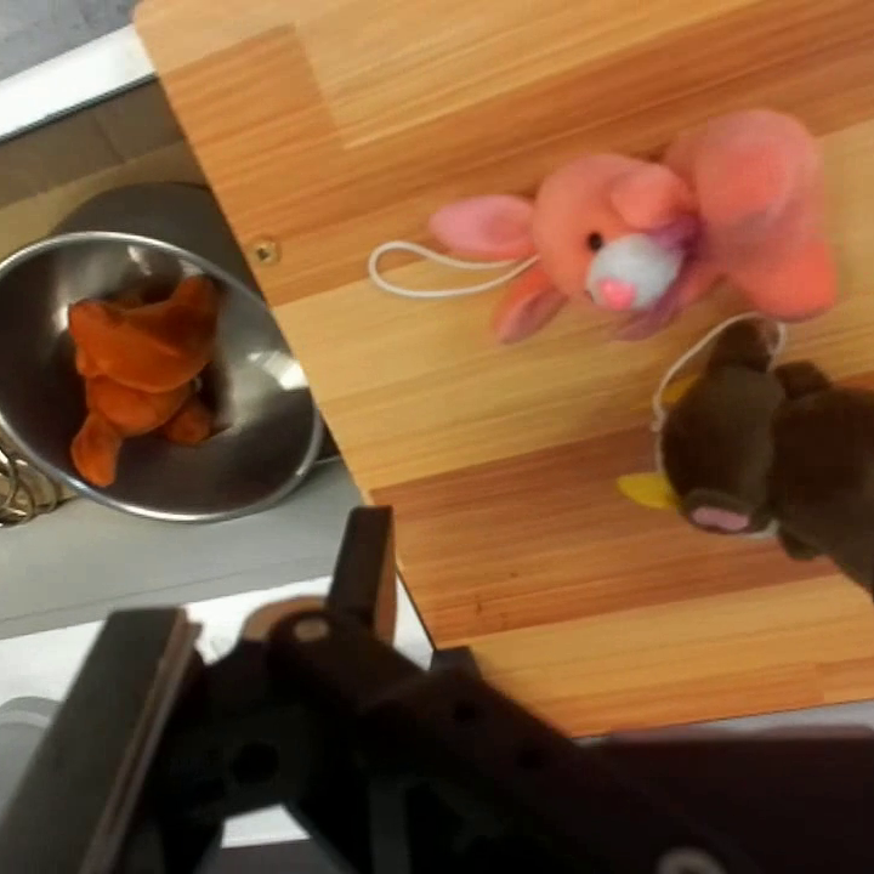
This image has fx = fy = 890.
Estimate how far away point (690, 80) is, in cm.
19.6
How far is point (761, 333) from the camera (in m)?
0.217
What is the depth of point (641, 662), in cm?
27.7
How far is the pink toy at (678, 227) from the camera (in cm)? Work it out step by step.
Physical span ≈ 7.8 cm
Edges: (467, 254), (820, 209)
Span in the image = √((820 - 467)² + (254 - 209)²) = 356 px
Distance = focal length · physical span / span in the image = 890 · 7.8 / 356 = 19.5 cm
